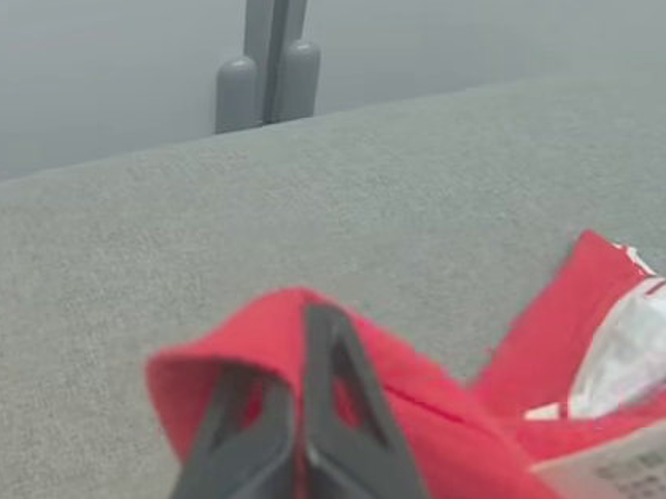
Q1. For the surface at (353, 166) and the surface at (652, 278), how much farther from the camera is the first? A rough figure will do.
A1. Around 63 mm

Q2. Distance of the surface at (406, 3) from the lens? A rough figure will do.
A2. Around 802 mm

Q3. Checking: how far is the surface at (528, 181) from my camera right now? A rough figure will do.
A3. Around 464 mm

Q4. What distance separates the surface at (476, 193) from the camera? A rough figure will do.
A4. Around 447 mm

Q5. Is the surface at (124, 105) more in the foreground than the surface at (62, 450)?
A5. No

